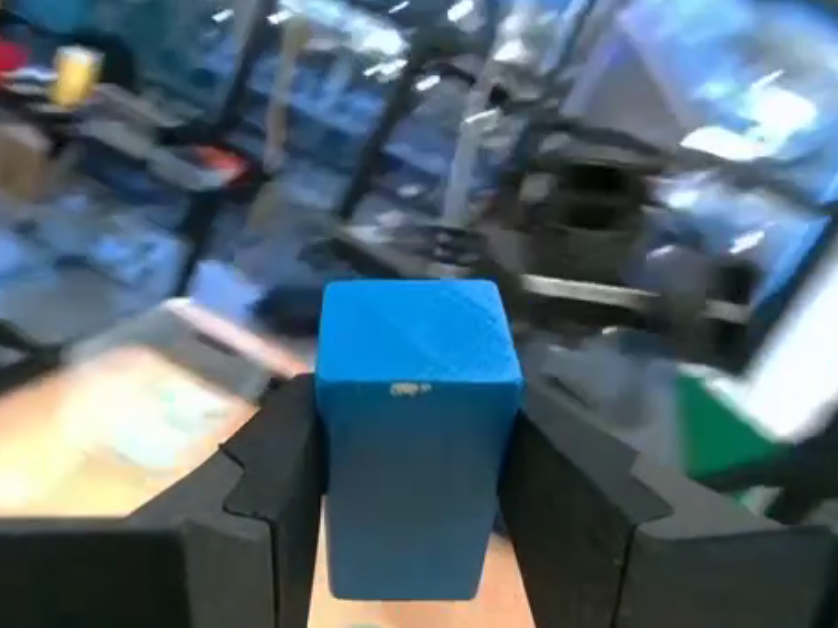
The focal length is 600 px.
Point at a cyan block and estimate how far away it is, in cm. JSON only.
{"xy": [419, 380], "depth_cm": 8.5}
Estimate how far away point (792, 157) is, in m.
3.144
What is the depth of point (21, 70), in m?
2.301
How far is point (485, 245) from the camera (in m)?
0.365
